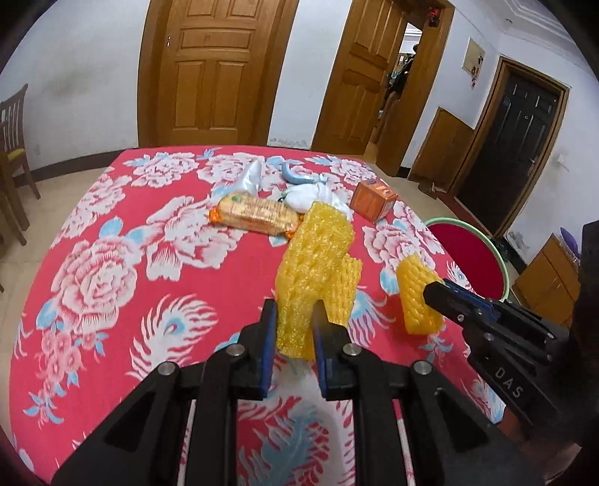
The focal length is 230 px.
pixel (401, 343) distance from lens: 0.18 meters.
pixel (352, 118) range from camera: 1.90 meters.
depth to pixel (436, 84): 1.39 meters.
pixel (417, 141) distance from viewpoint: 1.85 meters.
